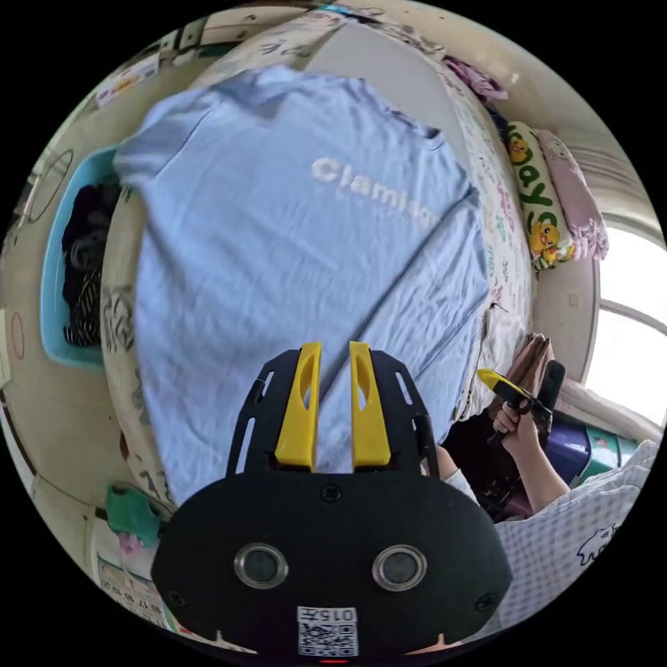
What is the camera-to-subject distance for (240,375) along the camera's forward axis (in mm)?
184

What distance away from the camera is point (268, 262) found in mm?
177

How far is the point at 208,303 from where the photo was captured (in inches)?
6.23

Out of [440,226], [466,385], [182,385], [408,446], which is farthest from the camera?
[466,385]

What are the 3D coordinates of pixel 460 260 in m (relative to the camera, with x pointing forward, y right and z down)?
(0.327, 0.255, -0.161)

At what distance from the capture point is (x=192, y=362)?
159mm

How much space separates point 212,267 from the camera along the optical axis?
15.3cm

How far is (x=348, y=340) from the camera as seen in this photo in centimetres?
23.8

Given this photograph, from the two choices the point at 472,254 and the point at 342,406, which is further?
the point at 472,254

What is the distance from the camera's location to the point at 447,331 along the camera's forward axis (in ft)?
1.129

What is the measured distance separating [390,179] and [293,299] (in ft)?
0.742

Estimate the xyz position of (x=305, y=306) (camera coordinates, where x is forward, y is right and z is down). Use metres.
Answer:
(0.204, -0.031, -0.036)

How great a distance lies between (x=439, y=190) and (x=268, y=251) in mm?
334

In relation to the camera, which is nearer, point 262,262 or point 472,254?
point 262,262

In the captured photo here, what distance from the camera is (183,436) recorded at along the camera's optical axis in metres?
0.161

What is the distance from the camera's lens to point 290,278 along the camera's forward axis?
190 millimetres

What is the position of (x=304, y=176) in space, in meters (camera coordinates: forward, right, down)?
(0.170, -0.034, -0.182)

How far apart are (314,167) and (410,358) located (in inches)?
11.88

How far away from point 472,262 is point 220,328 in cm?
48.6

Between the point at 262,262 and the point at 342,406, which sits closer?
the point at 262,262

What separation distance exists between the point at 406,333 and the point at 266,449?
0.265 metres

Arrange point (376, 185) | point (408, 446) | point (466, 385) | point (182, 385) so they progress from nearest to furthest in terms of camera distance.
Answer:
1. point (408, 446)
2. point (182, 385)
3. point (376, 185)
4. point (466, 385)
